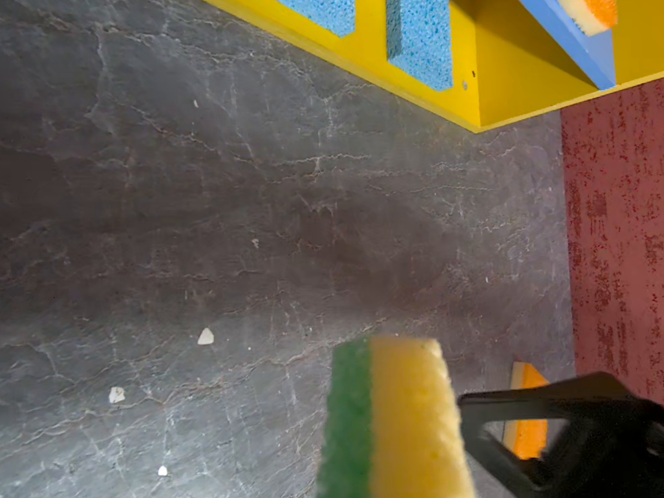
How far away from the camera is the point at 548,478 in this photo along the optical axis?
0.177 m

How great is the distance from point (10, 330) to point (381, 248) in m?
0.236

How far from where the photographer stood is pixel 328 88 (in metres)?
0.328

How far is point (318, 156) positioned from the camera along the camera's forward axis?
314 mm

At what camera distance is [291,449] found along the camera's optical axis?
0.277 m

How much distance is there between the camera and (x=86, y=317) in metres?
0.211

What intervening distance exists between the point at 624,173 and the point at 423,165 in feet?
1.516

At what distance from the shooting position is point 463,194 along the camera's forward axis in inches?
17.58

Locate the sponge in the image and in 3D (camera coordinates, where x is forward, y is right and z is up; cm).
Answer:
[408,496], at (5.7, 1.1, -3.1)

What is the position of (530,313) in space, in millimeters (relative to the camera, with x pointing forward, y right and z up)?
(536, 258, -78)

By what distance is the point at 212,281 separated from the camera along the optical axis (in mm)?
252

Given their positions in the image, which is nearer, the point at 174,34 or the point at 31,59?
the point at 31,59

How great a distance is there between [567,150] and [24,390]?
2.579 ft

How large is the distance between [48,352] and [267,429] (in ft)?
0.399

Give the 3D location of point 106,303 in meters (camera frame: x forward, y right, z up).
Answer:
(0.217, -0.103, -0.024)

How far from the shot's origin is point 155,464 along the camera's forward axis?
0.223 m

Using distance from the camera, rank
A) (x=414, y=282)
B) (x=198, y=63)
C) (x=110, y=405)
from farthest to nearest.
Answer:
(x=414, y=282) > (x=198, y=63) > (x=110, y=405)
